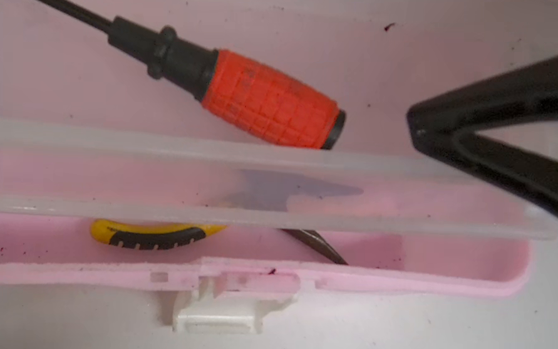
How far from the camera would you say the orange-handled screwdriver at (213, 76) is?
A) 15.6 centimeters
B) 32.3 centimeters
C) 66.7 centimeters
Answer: A
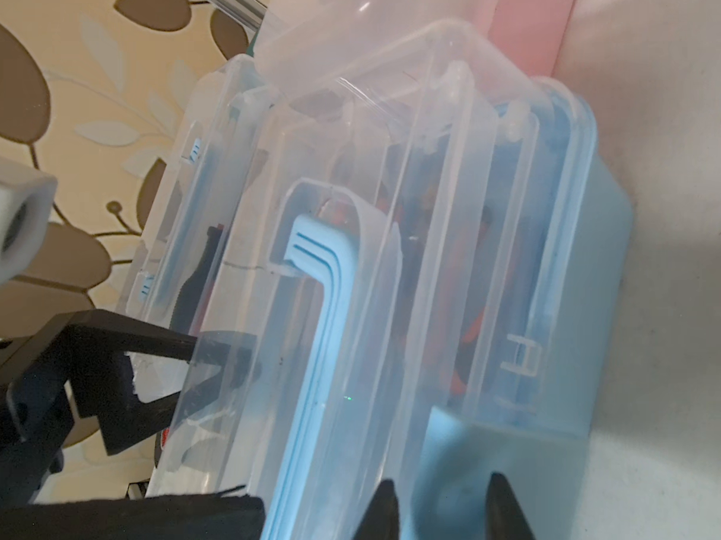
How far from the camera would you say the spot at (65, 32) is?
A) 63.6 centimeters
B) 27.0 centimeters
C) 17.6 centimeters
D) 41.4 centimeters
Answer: A
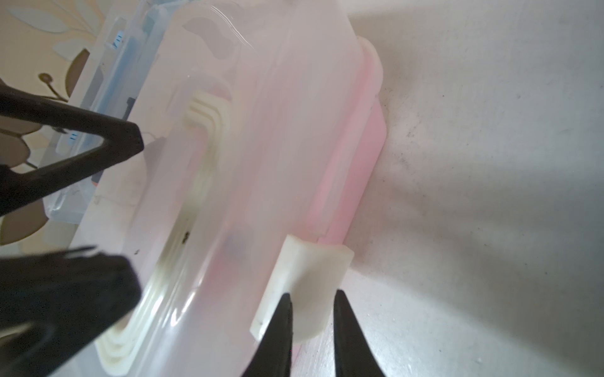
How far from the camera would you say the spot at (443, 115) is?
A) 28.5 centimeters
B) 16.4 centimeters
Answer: B
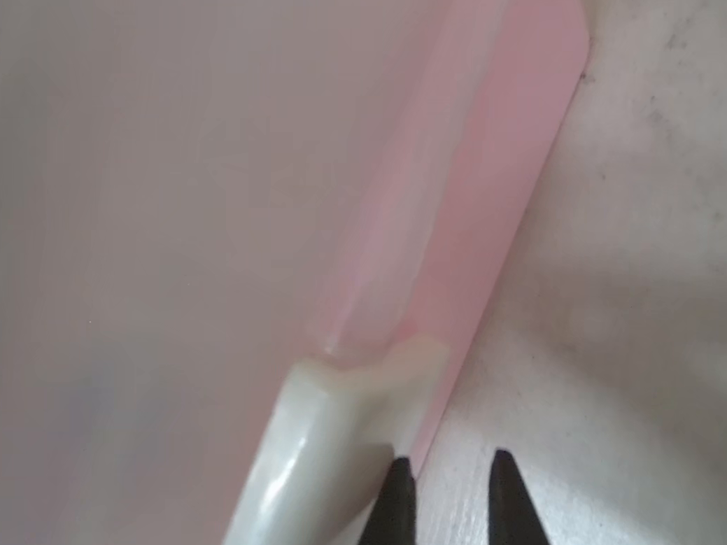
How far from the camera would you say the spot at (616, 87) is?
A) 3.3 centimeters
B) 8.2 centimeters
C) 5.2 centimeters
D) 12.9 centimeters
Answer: D
